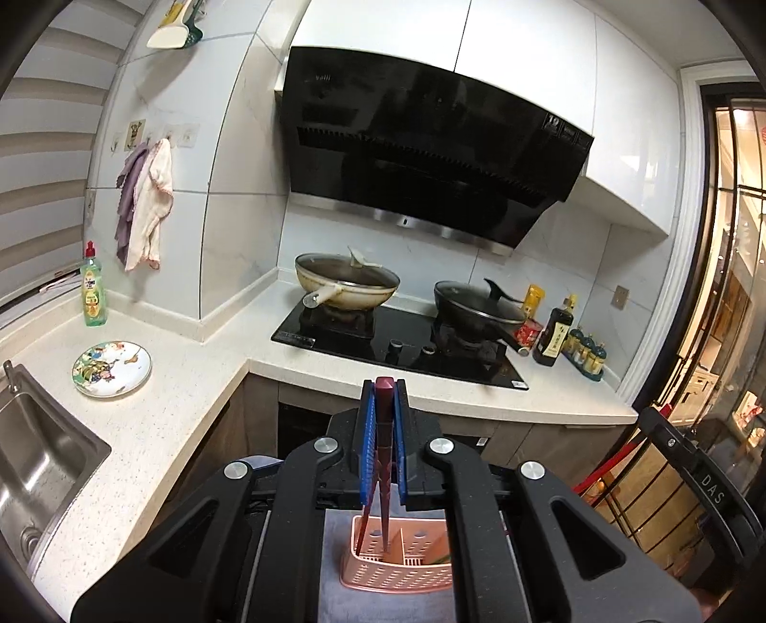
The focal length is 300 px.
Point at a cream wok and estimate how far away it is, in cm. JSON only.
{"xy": [347, 283], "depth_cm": 75.0}
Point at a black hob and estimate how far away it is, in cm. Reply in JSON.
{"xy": [398, 345], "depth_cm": 79.5}
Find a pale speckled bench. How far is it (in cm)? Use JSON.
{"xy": [192, 384], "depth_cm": 48.8}
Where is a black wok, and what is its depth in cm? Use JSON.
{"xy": [479, 307], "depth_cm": 82.3}
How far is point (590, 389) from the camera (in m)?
0.88
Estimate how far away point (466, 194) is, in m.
0.93
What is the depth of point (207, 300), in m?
0.63
